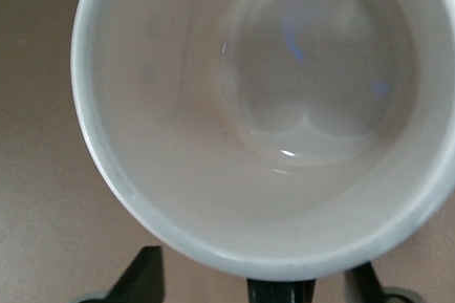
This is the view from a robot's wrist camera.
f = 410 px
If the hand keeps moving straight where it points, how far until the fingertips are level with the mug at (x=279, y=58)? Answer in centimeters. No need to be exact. About 2 cm
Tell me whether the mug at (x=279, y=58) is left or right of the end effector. Right
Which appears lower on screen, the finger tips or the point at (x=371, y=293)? The point at (x=371, y=293)
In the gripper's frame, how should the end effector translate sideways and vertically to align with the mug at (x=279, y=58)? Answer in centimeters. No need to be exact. Right: 1 cm and up: 8 cm
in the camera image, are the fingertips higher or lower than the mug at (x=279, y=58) Lower
